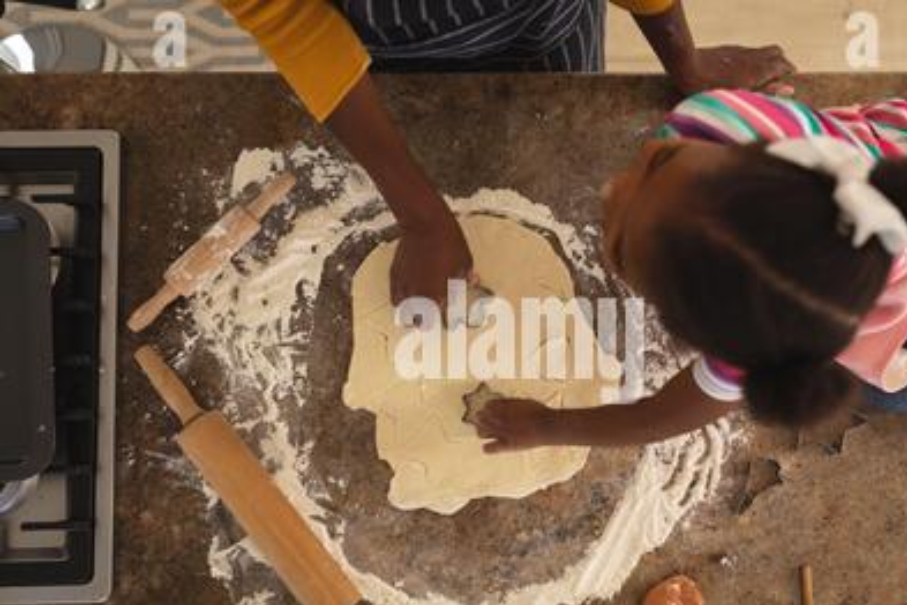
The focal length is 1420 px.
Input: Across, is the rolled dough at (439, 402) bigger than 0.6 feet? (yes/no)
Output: yes
